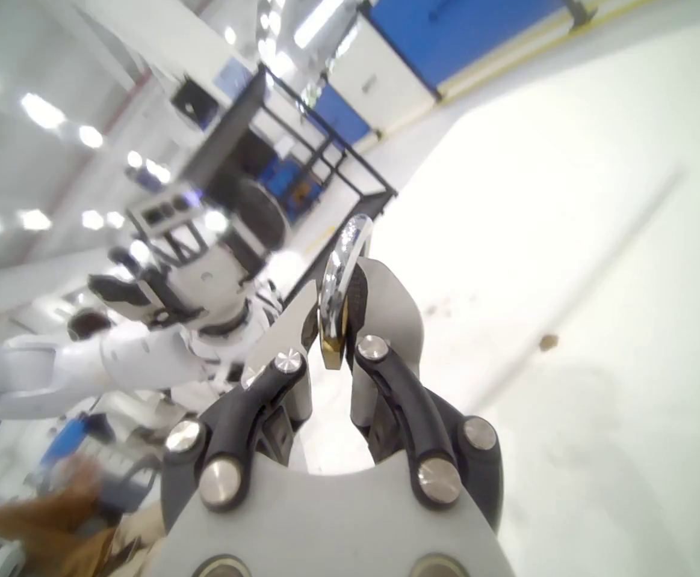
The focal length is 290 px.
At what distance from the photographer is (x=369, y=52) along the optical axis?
268.0 cm

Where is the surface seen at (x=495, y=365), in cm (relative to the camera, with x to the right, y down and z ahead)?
(10.9, 5.8, 22.0)

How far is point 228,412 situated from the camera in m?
0.070

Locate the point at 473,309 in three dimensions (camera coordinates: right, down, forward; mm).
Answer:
(112, 18, 265)

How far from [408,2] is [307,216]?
8.161ft

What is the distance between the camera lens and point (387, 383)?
7.7 centimetres

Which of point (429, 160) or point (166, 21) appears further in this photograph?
point (166, 21)

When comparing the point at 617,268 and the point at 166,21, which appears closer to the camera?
the point at 617,268

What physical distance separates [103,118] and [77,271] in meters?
2.763

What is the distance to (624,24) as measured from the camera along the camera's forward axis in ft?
4.011

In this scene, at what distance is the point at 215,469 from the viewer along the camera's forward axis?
0.058 meters

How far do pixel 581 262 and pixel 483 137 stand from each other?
31.4 centimetres

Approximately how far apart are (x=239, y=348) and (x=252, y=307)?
2.03 inches

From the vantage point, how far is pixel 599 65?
1.031 feet

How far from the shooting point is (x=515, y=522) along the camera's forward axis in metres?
0.157

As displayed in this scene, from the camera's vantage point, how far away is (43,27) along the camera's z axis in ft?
6.940
